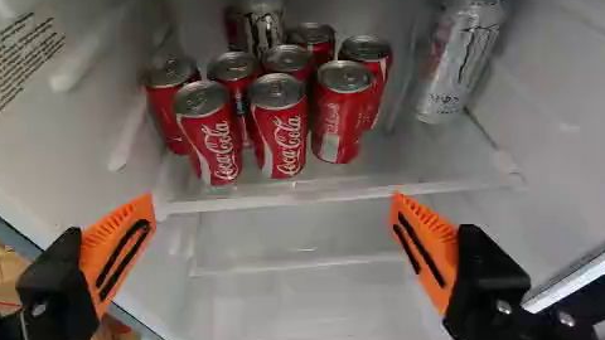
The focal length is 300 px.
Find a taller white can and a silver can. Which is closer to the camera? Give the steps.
Taller white can: at (460, 54), depth ≈ 30.4 cm
Silver can: at (261, 18), depth ≈ 35.1 cm
Compare the depths: 30.4 < 35.1
Answer: taller white can
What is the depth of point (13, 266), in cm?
38.0
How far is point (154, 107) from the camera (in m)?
0.32
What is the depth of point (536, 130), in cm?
28.8
